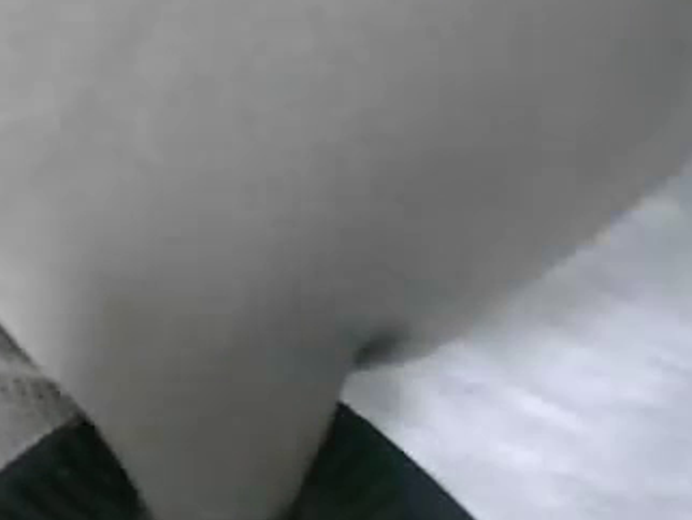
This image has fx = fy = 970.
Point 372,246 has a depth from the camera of 11 cm.
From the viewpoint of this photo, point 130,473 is 12 cm away.
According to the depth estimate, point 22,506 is 10 cm from the camera.
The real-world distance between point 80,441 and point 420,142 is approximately 5 cm.
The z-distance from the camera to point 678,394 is 13 cm.
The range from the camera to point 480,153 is 11 cm.
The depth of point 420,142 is 10 cm.
